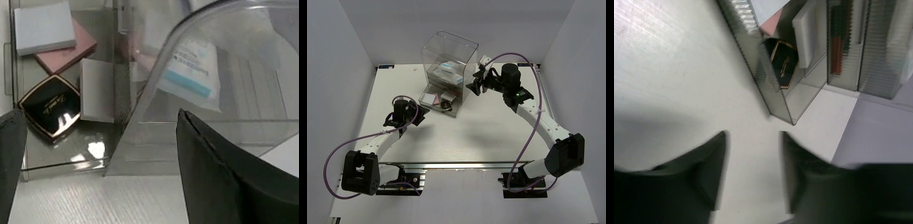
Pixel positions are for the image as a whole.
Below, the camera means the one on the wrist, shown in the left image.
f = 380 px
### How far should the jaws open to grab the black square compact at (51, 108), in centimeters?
6.6 cm

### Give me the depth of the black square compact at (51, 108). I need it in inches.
17.3 in

